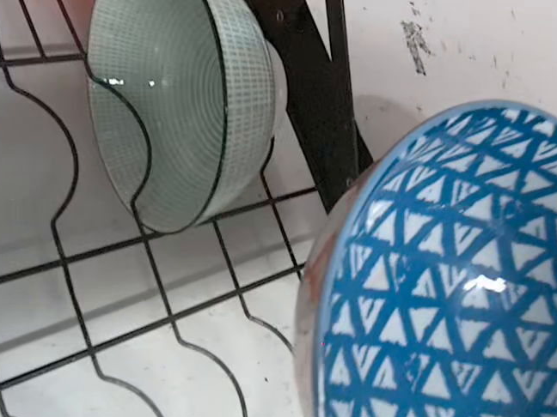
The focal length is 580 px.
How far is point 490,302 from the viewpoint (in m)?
0.19

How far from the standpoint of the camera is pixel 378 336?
0.18 meters

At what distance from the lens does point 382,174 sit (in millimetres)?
141

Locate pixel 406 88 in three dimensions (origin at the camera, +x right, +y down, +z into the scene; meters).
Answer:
(0.098, -0.084, 0.427)

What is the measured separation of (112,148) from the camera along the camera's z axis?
287 mm

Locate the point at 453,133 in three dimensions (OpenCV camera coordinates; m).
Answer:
(0.048, -0.019, 0.153)

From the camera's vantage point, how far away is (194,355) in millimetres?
280

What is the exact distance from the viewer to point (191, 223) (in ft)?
0.78

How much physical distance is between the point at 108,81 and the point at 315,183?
116mm

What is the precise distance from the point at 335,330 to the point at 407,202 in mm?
43

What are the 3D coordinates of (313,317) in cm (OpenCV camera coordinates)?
(0.9, 2.5, 13.9)

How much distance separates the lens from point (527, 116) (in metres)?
0.15

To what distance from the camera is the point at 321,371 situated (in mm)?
136

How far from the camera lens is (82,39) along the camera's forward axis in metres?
0.30
